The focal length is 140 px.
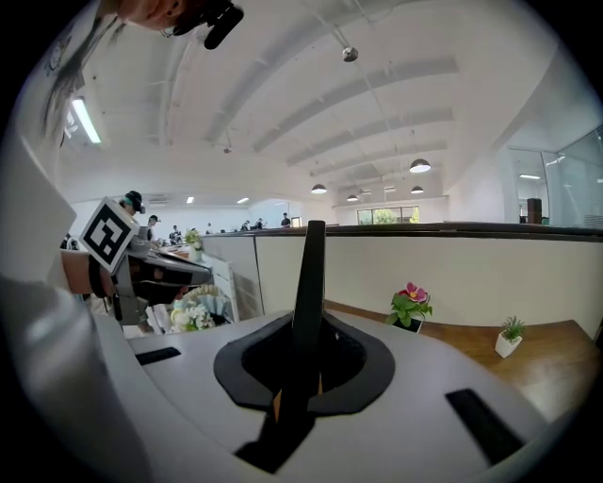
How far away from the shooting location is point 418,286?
1.093ft

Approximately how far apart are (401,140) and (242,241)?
4636 millimetres

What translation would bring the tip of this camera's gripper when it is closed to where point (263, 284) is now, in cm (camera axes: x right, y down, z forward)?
(-27.6, 22.7, 73.2)

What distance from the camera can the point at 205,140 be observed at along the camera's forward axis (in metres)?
2.735

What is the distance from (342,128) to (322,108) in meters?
0.865

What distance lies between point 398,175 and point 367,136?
225.8cm

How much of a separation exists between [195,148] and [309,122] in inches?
120.33

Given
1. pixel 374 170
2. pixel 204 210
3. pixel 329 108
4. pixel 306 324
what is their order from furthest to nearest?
pixel 374 170, pixel 204 210, pixel 329 108, pixel 306 324

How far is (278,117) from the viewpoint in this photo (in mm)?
2628

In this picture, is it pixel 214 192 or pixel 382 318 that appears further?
pixel 214 192

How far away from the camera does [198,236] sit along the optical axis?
1.275 meters

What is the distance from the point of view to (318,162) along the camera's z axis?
461.4 centimetres

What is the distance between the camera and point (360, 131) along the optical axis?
3.133 meters

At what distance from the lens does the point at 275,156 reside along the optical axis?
4116 millimetres

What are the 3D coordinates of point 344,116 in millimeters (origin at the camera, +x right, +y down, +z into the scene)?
(834, -2899, 2694)

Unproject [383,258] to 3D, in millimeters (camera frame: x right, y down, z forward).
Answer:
(223, 58, 393)

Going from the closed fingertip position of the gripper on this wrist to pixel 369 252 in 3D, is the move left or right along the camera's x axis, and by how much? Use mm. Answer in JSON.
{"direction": "right", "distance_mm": 195}

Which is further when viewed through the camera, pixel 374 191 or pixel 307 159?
pixel 374 191

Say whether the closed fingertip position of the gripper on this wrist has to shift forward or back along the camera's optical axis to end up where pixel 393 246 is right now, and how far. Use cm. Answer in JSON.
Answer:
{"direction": "forward", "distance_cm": 26.6}

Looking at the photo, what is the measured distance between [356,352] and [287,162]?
205.73 inches

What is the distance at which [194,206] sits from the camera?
3874 mm

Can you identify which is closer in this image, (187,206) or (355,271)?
(355,271)

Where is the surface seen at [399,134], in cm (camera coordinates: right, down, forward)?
(242.1, -279.4, 289.2)

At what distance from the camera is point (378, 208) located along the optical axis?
16.954ft

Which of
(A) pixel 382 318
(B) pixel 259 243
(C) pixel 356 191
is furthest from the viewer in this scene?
(C) pixel 356 191

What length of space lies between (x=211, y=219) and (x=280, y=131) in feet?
11.275

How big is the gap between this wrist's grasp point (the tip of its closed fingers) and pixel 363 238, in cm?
37.2
